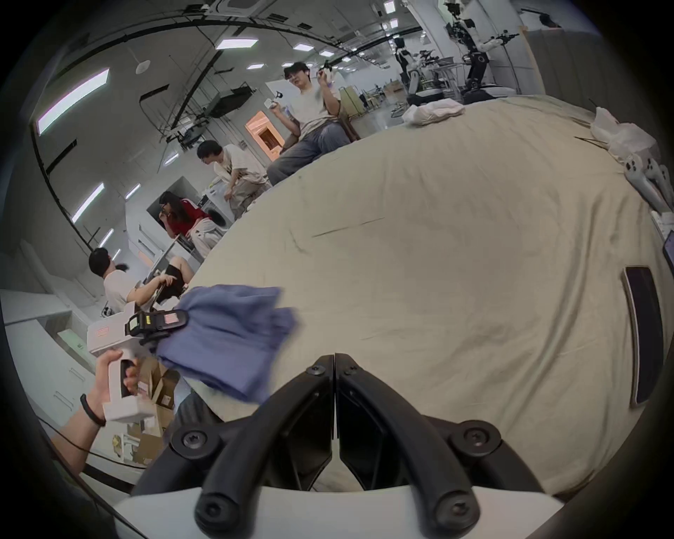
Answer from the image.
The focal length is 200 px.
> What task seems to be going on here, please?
Handling or folding cloth
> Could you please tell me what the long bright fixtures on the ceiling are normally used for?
Lighting the room
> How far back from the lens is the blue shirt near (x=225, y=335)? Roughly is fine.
Roughly 11 inches.
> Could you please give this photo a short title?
Gripper's view of a fabric-covered table
